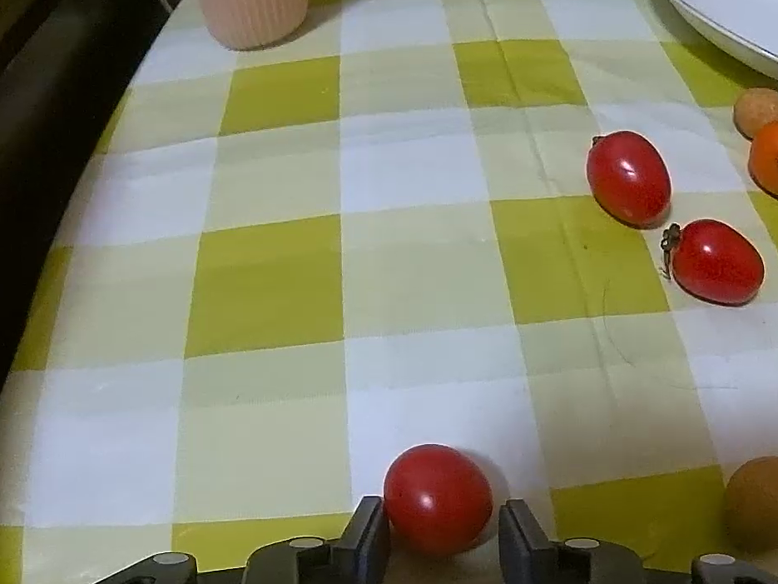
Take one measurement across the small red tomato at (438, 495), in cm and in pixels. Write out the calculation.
Physical size ≈ 2.9 cm
Endpoints: (429, 444), (449, 556)
Apparent size = √((449 - 429)² + (556 - 444)²) = 114 px
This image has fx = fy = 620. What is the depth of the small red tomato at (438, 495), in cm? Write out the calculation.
Depth = focal length · physical size / apparent size = 620 · 2.9 / 114 = 15.8 cm
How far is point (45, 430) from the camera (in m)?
0.184
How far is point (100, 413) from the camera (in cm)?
18.8
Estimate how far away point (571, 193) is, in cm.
23.4
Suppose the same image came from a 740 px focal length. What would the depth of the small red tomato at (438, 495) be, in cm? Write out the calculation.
Depth = focal length · physical size / apparent size = 740 · 2.9 / 114 = 18.8 cm
